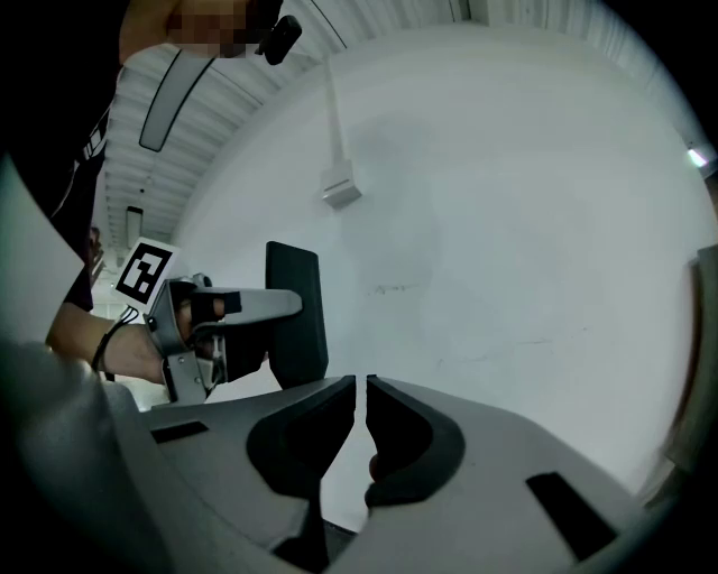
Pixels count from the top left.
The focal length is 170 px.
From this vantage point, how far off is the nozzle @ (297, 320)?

Estimated at 18.2 cm.

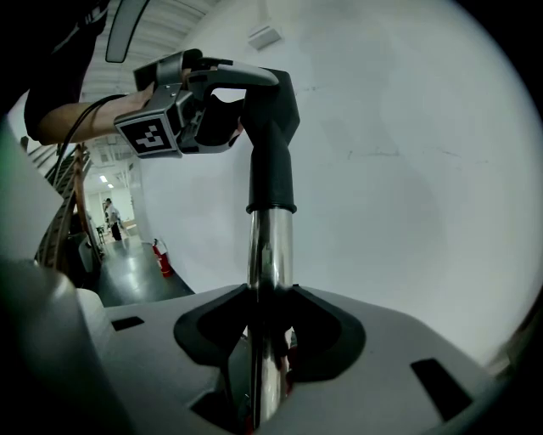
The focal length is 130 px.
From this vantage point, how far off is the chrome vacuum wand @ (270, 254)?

Estimated at 9.4 cm.

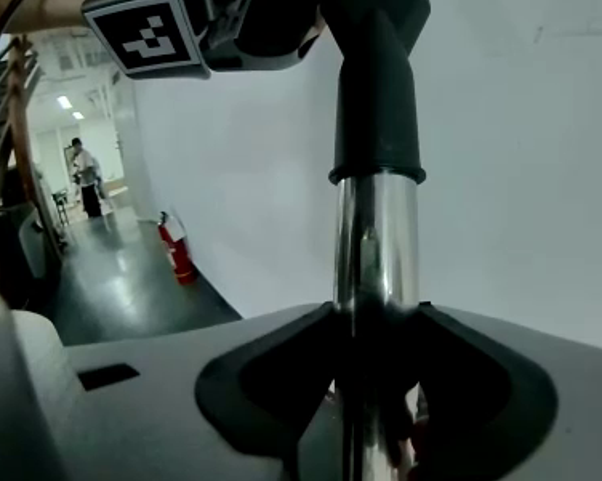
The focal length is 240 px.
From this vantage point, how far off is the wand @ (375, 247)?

Estimated at 9.6 cm.

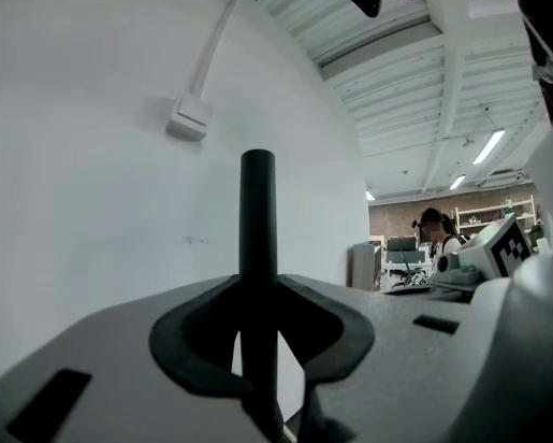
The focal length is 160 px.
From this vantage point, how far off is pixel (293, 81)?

Estimated at 71.6 cm.

